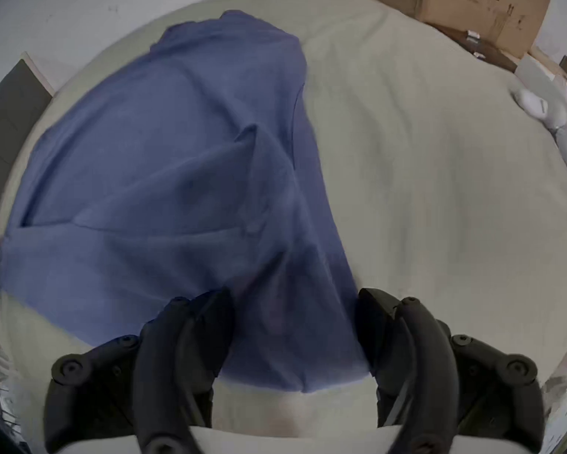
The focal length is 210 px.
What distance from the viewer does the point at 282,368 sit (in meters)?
0.139

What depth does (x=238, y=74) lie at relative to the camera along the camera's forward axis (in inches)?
8.81

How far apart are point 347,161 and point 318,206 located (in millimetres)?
40

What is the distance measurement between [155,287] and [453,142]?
0.971ft

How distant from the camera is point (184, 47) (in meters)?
0.246

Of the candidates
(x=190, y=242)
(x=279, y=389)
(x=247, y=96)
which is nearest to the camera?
(x=279, y=389)

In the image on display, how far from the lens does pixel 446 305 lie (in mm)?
99

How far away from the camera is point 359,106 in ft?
0.502

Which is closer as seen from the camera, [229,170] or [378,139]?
[378,139]

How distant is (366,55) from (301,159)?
0.589 feet

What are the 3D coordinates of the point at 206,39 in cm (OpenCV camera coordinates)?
(-13.8, -31.1, 24.4)

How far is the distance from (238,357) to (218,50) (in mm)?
391

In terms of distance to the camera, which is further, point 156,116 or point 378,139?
point 156,116

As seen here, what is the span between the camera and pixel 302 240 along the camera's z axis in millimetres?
163

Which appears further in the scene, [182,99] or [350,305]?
[182,99]

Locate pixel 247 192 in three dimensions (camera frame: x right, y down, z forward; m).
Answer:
(-0.031, -0.029, 0.178)

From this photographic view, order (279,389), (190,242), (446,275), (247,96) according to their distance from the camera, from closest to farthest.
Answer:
(446,275)
(279,389)
(190,242)
(247,96)

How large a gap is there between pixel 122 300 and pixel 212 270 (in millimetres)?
114

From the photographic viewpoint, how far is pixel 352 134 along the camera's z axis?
0.145 metres

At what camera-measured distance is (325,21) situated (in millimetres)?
223

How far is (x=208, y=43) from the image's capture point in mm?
244

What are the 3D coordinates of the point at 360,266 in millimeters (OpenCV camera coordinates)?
(44, 23, 115)

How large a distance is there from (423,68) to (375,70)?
0.075 metres
